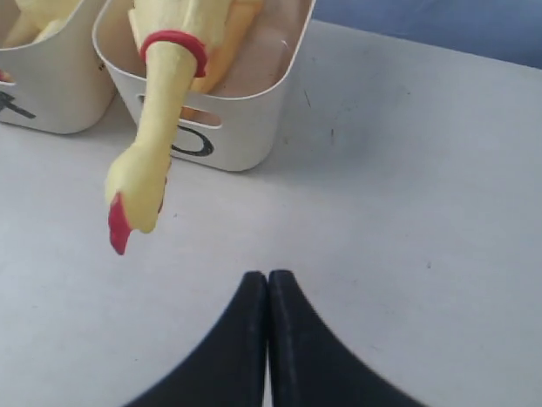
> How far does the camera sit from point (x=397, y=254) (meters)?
0.459 meters.
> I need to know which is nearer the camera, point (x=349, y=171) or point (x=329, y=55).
Point (x=349, y=171).
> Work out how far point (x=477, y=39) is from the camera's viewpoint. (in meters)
0.677 meters.
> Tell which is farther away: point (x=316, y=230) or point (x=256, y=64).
Point (x=256, y=64).
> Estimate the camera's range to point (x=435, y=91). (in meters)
0.562 meters.
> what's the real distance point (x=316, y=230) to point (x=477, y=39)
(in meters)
0.451 meters.
